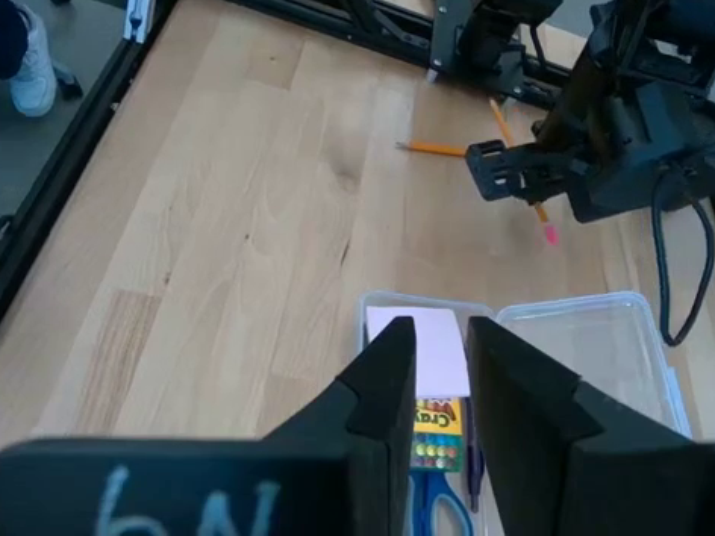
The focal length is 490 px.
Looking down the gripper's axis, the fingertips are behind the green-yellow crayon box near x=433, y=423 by 20.2 centimetres.
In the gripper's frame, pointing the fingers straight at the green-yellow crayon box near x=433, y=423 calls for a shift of 2.1 centimetres right and 18.6 centimetres down.
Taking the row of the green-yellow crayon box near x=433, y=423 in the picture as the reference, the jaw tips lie above it.
